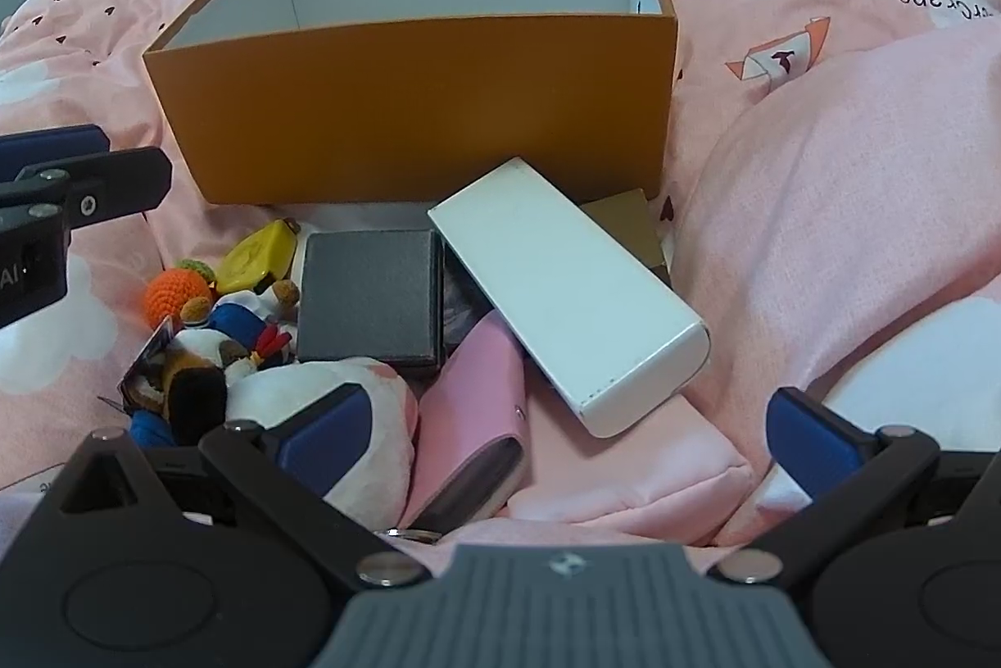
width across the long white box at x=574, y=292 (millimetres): 61
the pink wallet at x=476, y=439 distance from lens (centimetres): 23
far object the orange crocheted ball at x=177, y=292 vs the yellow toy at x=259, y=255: yellow toy
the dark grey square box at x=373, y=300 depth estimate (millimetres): 300
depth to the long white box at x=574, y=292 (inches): 10
